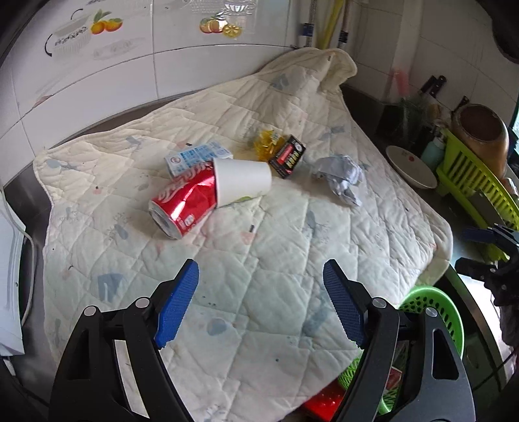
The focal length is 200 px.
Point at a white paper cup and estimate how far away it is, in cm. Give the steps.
Location: (240, 179)
Edges: (242, 160), (244, 199)
Span in pixels = √((244 - 242)² + (199 - 160)²) = 39 px
Real span ≈ 5.8 cm
Depth = focal length × real span / span in pixels = 200 × 5.8 / 39 = 29.7 cm
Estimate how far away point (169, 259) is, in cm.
23.8
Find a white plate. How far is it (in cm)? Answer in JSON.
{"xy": [406, 163], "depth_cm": 47.6}
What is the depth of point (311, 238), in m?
0.280
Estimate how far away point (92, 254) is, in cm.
21.8
